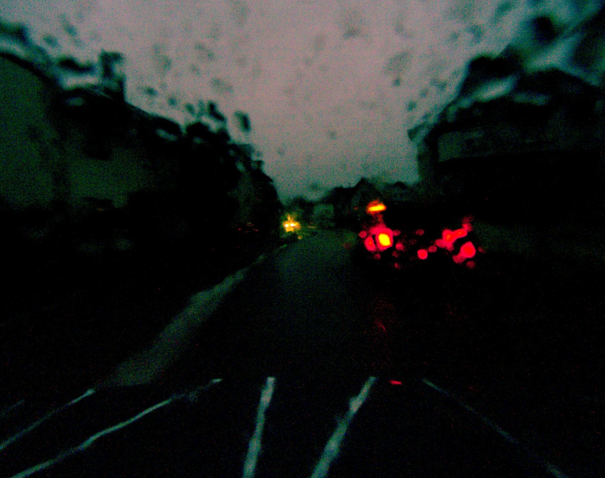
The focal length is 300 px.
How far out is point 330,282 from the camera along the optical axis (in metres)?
8.84

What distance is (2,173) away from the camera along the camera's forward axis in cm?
838

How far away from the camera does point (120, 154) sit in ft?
37.6

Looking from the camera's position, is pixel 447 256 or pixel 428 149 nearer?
pixel 447 256

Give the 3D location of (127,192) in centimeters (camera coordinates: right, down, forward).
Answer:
(-739, -192, 1185)

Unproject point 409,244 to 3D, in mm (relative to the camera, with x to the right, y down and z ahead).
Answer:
(2287, 121, 6789)

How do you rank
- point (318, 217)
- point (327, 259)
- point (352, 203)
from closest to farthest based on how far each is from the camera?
1. point (327, 259)
2. point (352, 203)
3. point (318, 217)

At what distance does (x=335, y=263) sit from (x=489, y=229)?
5895 mm

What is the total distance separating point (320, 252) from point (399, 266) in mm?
10381

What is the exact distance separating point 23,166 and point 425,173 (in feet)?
86.3

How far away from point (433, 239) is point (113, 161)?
37.7 feet

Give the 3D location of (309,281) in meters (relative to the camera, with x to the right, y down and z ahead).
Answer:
(0.18, 1.25, 8.87)

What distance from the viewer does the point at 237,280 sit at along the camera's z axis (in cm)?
875

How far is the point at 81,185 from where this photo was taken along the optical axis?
9488 mm

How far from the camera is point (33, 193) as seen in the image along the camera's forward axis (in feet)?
27.6

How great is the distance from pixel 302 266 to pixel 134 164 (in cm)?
856

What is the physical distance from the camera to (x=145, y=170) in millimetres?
13133

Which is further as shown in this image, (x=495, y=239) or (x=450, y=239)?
(x=495, y=239)

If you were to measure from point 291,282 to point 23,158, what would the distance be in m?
9.06

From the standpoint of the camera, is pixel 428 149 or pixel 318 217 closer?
pixel 428 149

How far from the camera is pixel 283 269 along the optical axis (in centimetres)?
1133

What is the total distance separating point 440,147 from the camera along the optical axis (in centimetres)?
2566

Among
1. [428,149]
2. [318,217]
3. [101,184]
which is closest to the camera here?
[101,184]
